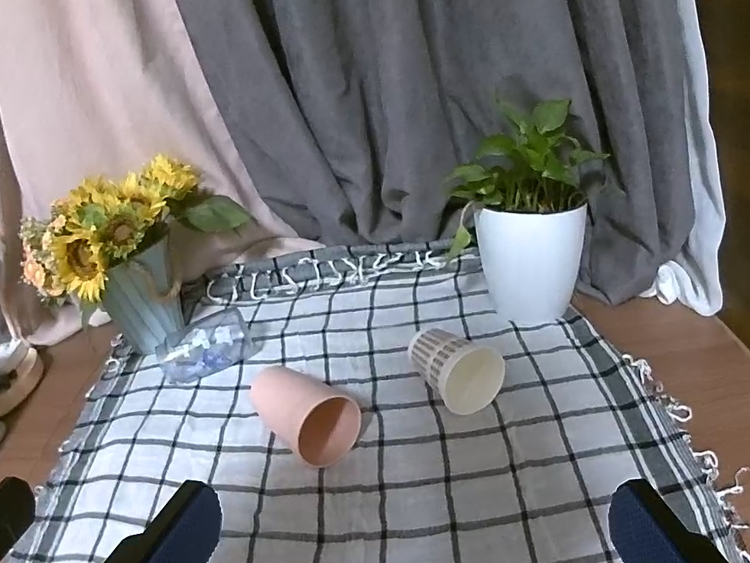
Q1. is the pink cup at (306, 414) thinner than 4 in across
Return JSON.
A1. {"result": true}

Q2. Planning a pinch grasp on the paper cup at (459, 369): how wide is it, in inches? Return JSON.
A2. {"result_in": 2.6}

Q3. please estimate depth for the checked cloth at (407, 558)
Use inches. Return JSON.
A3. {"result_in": 13.6}

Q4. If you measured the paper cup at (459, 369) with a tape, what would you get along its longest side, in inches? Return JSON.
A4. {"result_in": 3.9}

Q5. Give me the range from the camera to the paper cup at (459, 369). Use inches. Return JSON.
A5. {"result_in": 17.6}

